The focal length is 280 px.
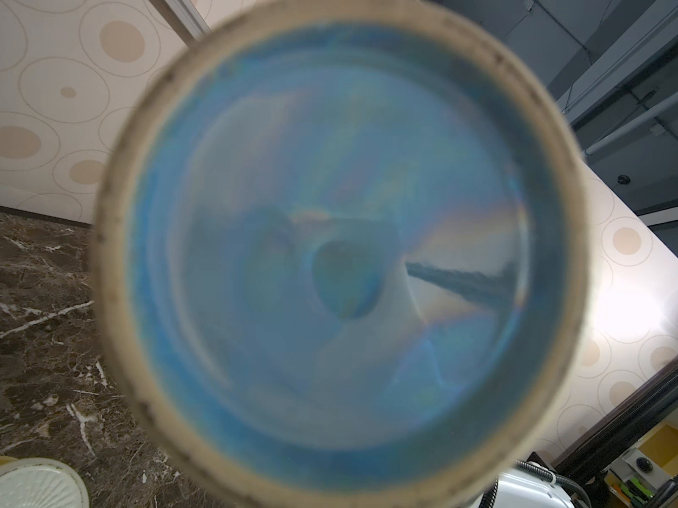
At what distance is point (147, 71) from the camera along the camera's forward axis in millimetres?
496

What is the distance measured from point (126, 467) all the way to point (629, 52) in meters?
2.968

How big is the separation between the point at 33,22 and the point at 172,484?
59.8 cm

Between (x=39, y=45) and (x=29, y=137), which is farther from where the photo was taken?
(x=29, y=137)

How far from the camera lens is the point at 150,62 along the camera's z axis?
0.488 meters

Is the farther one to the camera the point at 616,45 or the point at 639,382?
the point at 616,45

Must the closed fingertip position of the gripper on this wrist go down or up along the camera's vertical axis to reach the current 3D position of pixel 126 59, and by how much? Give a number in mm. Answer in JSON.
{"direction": "up", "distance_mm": 339}

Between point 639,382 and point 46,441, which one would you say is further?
point 639,382

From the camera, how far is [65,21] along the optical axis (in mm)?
390

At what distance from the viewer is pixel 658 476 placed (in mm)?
511

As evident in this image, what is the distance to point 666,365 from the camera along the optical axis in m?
0.583

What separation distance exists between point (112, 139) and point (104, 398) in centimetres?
42.2

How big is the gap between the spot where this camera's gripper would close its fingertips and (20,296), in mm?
549

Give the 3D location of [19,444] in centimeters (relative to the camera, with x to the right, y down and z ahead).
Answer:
(-33.8, 18.8, 31.3)

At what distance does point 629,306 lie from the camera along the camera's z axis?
598 mm

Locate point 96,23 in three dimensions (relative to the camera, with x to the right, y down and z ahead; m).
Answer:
(-0.337, -0.302, 0.410)

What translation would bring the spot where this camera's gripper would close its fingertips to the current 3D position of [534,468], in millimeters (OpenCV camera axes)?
(240, 197, 247)

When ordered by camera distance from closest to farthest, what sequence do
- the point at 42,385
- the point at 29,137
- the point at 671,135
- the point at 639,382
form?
the point at 42,385, the point at 29,137, the point at 639,382, the point at 671,135

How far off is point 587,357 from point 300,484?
31.18 inches

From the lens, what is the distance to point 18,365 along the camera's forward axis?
358mm

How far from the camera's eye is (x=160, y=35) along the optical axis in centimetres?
46.9

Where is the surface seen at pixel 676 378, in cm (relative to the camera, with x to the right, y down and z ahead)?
(69.4, 23.9, 55.5)

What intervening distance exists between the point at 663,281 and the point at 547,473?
1.802 feet

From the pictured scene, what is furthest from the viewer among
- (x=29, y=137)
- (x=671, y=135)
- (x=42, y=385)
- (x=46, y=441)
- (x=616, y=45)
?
(x=671, y=135)

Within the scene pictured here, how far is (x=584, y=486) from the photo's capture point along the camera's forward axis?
0.566m

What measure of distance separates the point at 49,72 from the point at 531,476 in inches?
31.72

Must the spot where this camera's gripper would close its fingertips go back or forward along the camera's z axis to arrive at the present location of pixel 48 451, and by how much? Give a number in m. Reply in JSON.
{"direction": "forward", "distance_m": 0.234}
